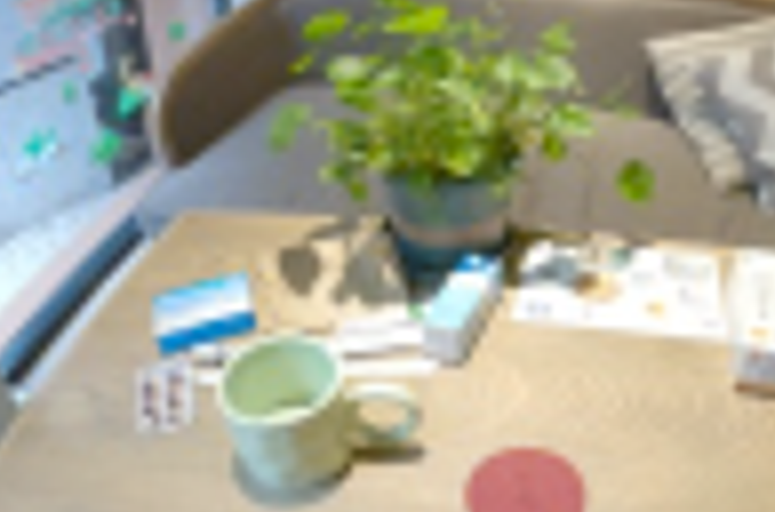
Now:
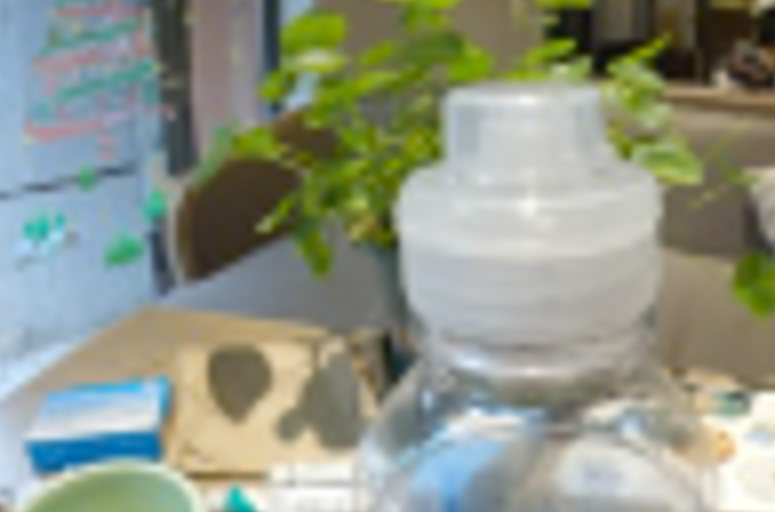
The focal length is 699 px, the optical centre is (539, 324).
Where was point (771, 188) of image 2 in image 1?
[666, 56]
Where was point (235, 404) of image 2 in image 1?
[300, 284]
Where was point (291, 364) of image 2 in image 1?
[332, 252]
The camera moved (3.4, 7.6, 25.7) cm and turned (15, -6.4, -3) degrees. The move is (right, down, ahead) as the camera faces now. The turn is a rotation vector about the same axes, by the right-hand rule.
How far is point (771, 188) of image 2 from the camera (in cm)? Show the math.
In image 1: (666, 56)
Lens distortion: too large to triangulate
Estimated depth ≈ 126.2 cm
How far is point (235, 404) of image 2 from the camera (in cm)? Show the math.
In image 1: (300, 284)
Lens distortion: too large to triangulate
Estimated depth ≈ 42.4 cm
